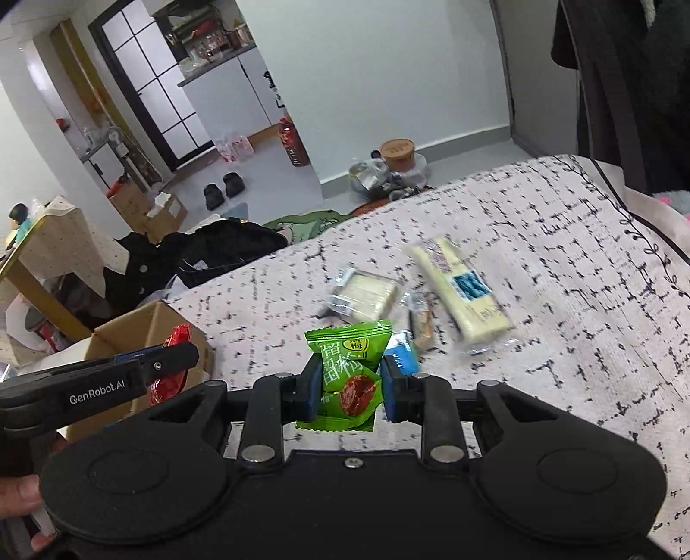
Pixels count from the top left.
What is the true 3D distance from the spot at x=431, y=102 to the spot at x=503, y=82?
Approximately 0.355 m
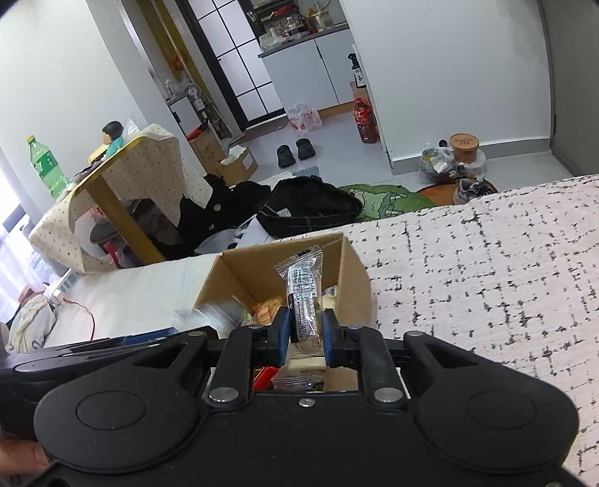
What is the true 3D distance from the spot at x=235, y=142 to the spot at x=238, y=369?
Approximately 3.065 m
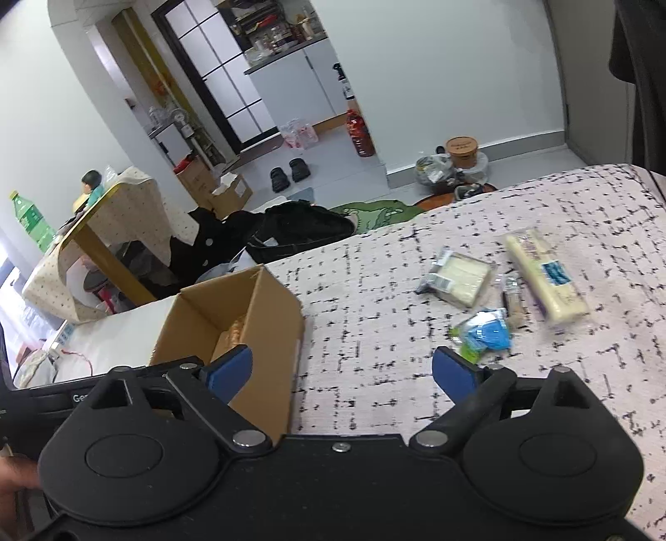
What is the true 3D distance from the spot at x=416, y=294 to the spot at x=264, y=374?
Approximately 0.183 m
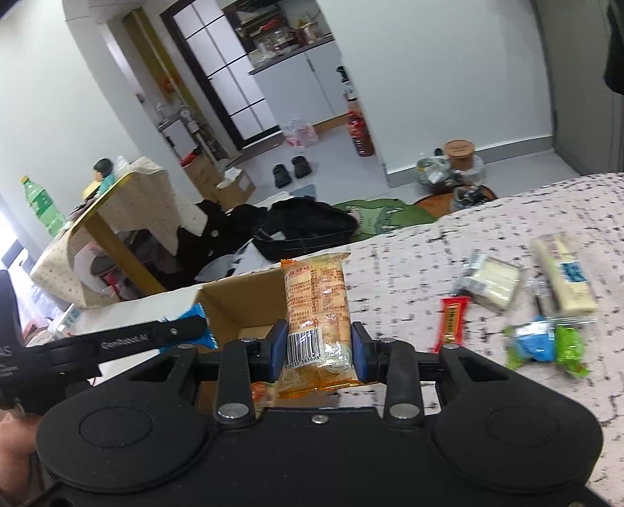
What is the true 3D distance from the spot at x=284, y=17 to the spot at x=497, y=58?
Approximately 2.122 m
